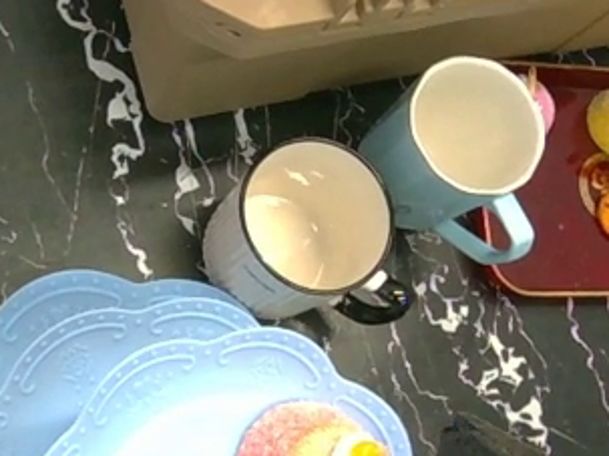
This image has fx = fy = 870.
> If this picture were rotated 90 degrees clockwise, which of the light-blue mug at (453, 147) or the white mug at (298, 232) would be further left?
the white mug
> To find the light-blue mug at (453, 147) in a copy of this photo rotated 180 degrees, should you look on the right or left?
left
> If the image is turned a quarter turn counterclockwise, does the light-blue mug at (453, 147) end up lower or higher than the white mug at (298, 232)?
higher
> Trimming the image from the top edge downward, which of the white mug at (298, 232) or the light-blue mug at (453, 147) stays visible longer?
the white mug
